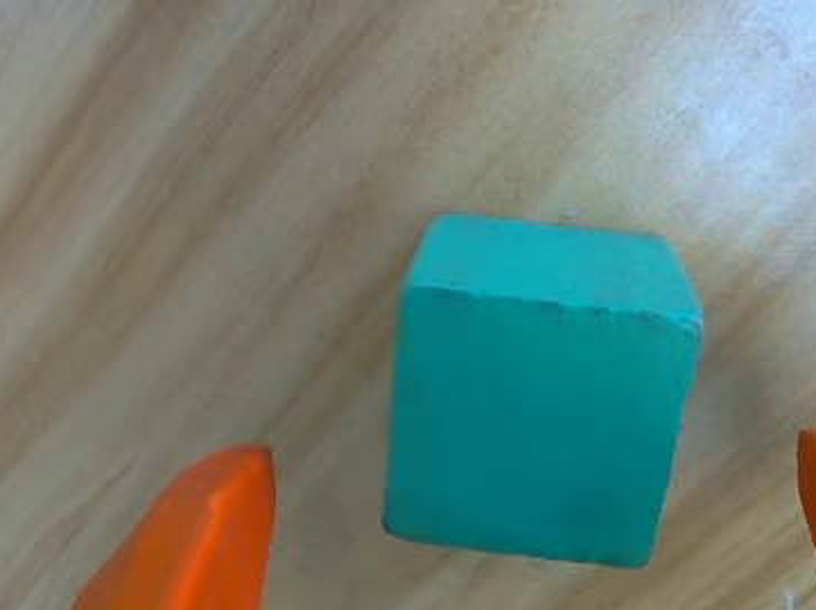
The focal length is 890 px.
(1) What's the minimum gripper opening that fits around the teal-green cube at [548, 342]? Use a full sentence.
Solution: The span of the teal-green cube at [548, 342] from edge to edge is 3.9 cm.
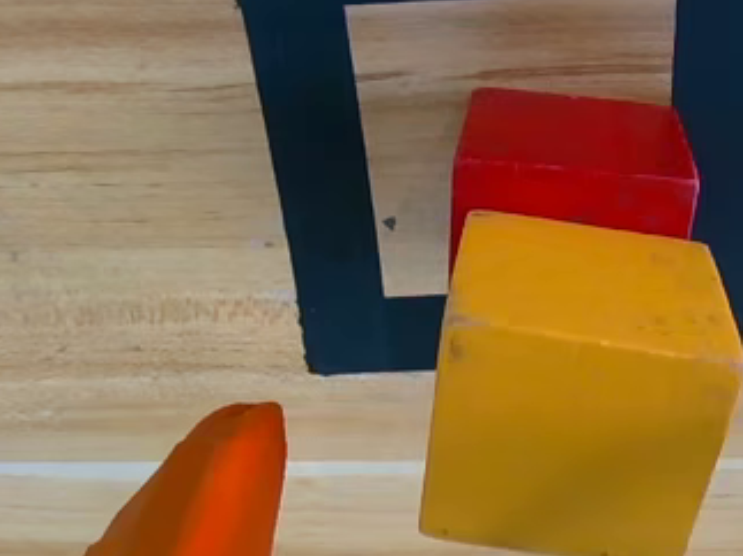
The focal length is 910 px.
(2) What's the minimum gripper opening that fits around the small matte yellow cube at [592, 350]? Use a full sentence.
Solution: The span of the small matte yellow cube at [592, 350] from edge to edge is 3.9 cm.
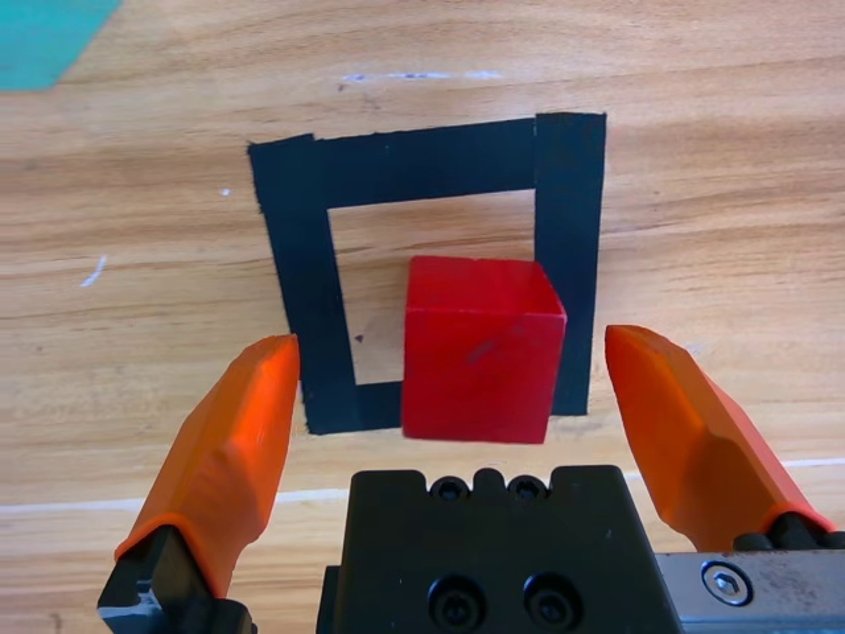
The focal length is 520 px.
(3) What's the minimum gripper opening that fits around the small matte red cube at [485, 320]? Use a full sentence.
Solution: The span of the small matte red cube at [485, 320] from edge to edge is 3.9 cm.
